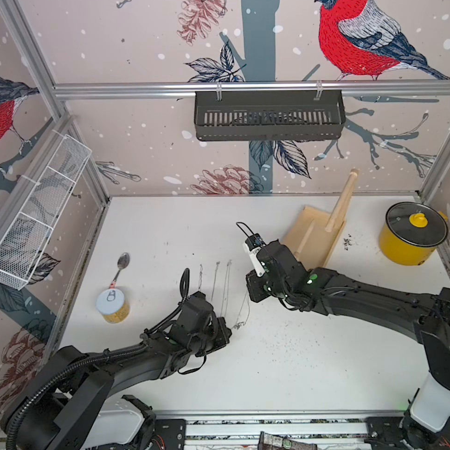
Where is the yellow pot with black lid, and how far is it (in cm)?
(412, 231), 97.1 cm
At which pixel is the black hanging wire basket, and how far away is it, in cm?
(249, 115), 106.9 cm
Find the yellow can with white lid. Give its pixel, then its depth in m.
(111, 303), 0.907 m
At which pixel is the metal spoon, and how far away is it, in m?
(123, 260), 1.035 m
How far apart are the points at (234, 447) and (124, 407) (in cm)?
28.0
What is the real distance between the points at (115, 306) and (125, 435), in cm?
36.4
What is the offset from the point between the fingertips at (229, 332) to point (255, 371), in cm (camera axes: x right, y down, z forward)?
6.8, 8.0, -5.2
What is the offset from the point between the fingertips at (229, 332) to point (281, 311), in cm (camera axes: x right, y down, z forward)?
14.3, -4.3, 4.6
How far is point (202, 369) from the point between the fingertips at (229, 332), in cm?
15.7
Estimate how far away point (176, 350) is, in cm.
64.8
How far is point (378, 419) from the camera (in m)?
0.763
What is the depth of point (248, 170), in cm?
120.1
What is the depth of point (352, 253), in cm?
107.1
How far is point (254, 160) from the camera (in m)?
1.166
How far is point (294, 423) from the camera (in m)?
0.777
